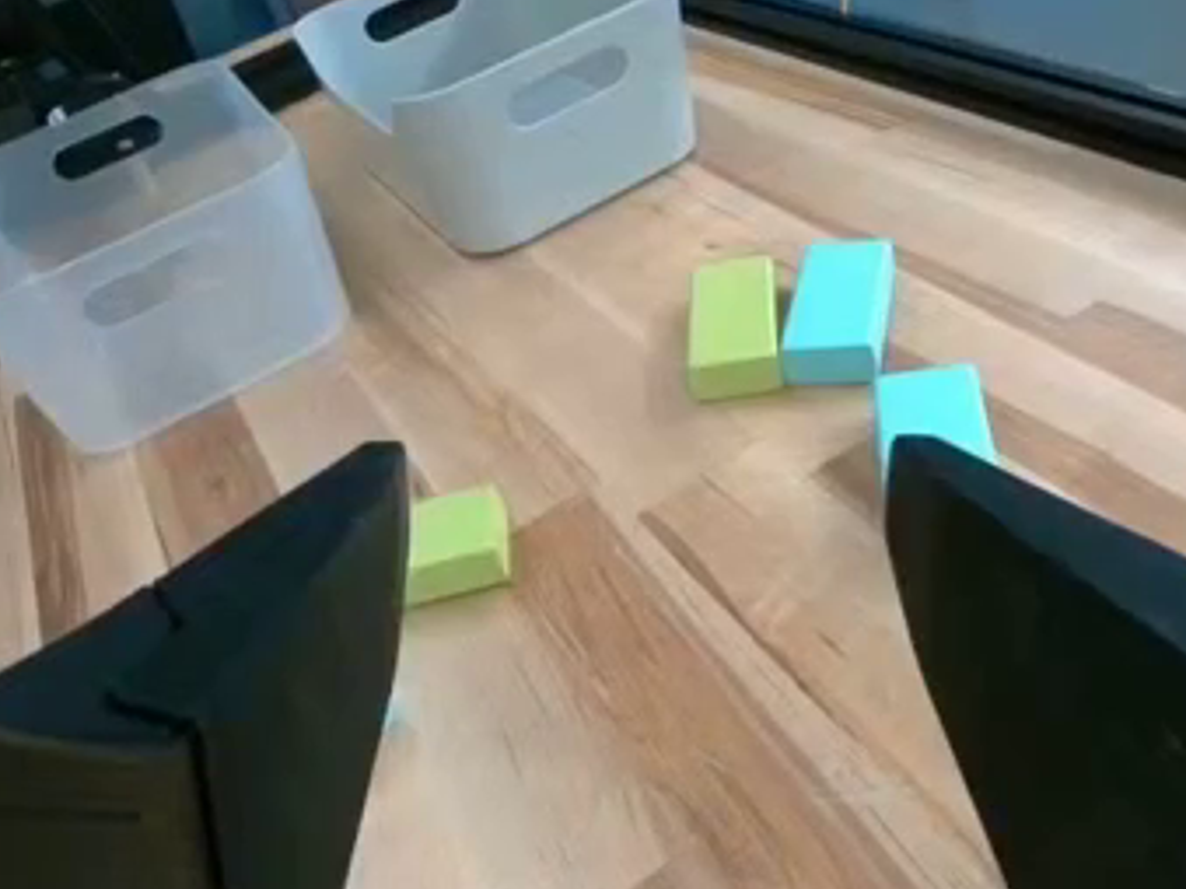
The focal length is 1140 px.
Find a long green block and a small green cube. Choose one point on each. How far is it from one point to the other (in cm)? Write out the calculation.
Long green block: at (736, 292), depth ≈ 39.7 cm
Small green cube: at (456, 526), depth ≈ 33.8 cm
Difference across the image ≈ 11.6 cm
Depth difference = 39.7 - 33.8 = 5.9 cm
Total distance = sqrt(difference across the image^2 + depth difference^2) = sqrt(11.6^2 + 5.9^2) = 13.0 cm
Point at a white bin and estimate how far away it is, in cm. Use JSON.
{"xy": [162, 271], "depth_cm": 42.6}
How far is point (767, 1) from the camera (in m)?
0.624
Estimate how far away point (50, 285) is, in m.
0.410
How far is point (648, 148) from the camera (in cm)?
50.6
